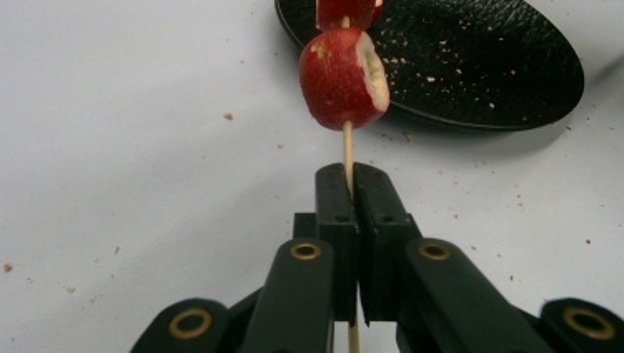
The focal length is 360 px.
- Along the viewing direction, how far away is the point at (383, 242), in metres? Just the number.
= 0.08
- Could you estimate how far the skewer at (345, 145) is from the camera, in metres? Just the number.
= 0.10
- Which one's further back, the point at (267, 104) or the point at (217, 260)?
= point at (267, 104)
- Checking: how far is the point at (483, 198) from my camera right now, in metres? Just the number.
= 0.18
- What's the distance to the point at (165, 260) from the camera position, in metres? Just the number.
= 0.14
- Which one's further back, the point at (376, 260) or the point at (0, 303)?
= point at (0, 303)
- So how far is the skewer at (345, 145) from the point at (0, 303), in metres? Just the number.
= 0.13
